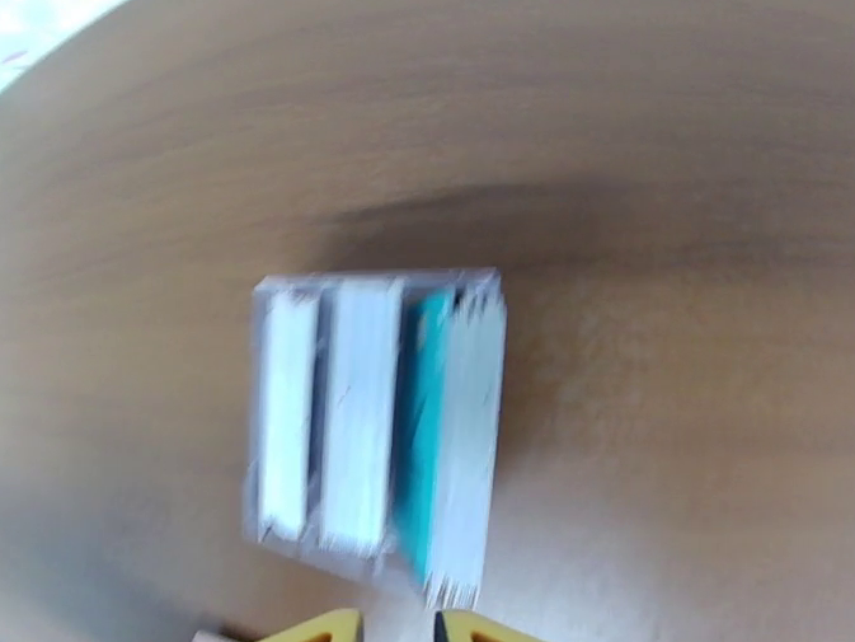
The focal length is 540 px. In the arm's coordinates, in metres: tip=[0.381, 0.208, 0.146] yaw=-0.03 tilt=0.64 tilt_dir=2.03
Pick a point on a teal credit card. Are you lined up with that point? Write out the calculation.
Teal credit card: at (424, 323)
Spot straight below the gripper: (531, 486)
Offset right in the picture ≈ -0.023 m
Offset up in the picture ≈ 0.061 m
Picture right, in the arm's axes = (cos(yaw), sin(yaw)) = (cos(-0.03), sin(-0.03)) = (1.000, -0.030)
Picture up, in the arm's axes = (-sin(yaw), cos(yaw)) = (0.030, 1.000)
Move = offset right * picture right + offset up * picture up = -0.023 * (1.000, -0.030) + 0.061 * (0.030, 1.000) = (-0.021, 0.062) m
Goal = tip + move = (0.381, 0.208) + (-0.021, 0.062) = (0.360, 0.270) m
Distance to move = sqrt((-0.021)^2 + 0.062^2) = 0.065 m
Lined up (within 0.02 m)? 0.065 >= 0.02, so no
